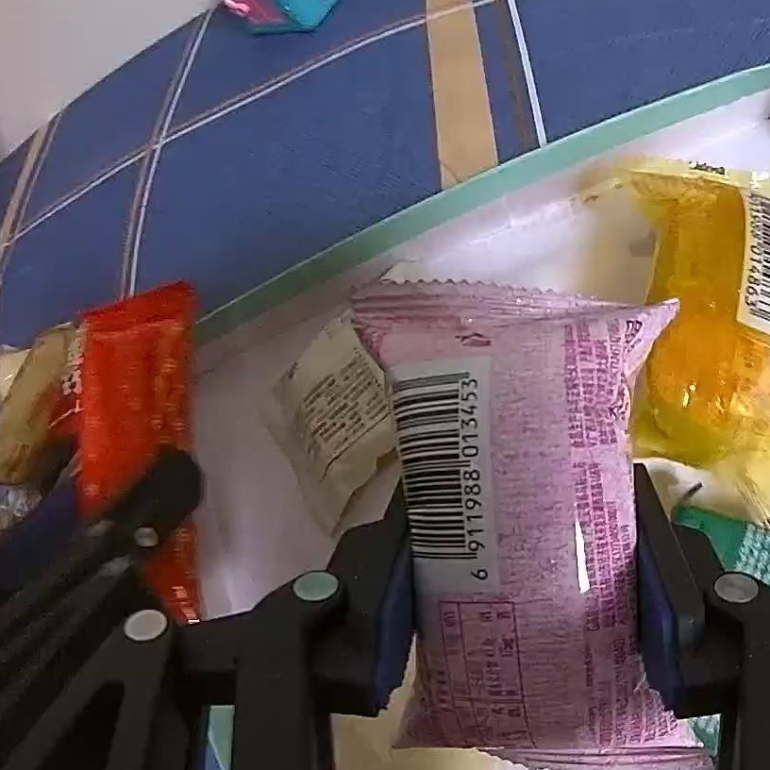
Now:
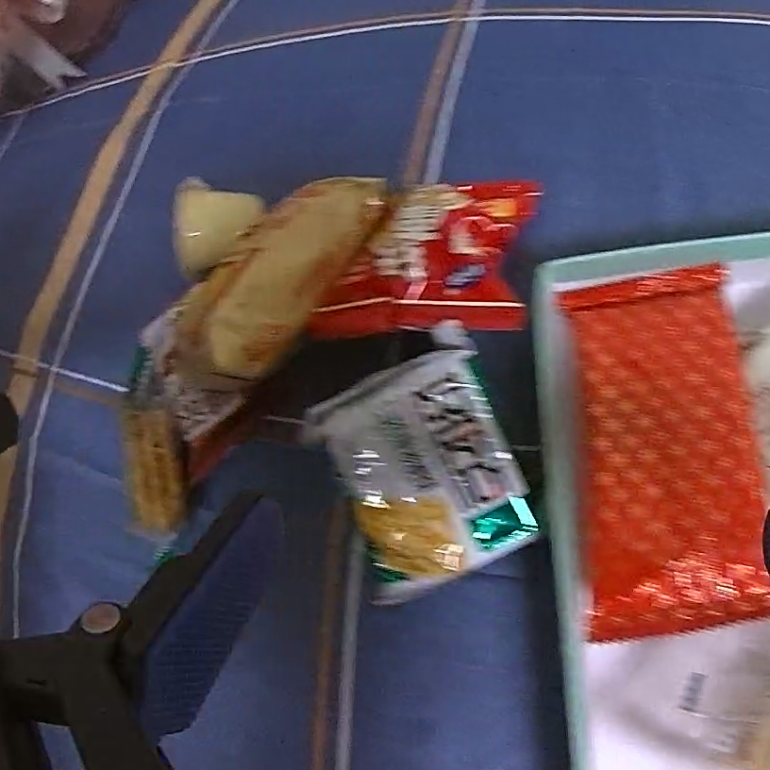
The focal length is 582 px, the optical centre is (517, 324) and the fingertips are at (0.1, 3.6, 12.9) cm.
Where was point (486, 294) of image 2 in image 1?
[115, 393]
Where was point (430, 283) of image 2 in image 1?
[85, 394]
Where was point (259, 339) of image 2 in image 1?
[12, 456]
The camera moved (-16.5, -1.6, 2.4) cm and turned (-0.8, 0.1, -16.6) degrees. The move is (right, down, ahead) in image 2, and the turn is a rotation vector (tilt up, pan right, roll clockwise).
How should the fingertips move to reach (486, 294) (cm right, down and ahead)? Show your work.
Same point in image 1: (115, 393)
Lens distortion: too large to triangulate
Depth by eye ≈ 17.9 cm
Right of the camera = (x - centre x) · depth / focal length = (486 - 517) · 17.9 / 582 = -1.0 cm
Down from the camera = (y - centre y) · depth / focal length = (294 - 324) · 17.9 / 582 = -0.9 cm
Offset = (right, down, depth) - fingertips = (-1.0, -0.9, 17.9) - (0.1, 3.6, 12.9) = (-1.1, -4.5, 5.0) cm
Between the fingers? no
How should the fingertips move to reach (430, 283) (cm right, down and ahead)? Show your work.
Same point in image 1: (85, 394)
Lens distortion: too large to triangulate
Depth by eye ≈ 18.2 cm
Right of the camera = (x - centre x) · depth / focal length = (430 - 517) · 18.2 / 582 = -2.7 cm
Down from the camera = (y - centre y) · depth / focal length = (283 - 324) · 18.2 / 582 = -1.3 cm
Offset = (right, down, depth) - fingertips = (-2.7, -1.3, 18.2) - (0.1, 3.6, 12.9) = (-2.8, -4.9, 5.3) cm
Between the fingers? no
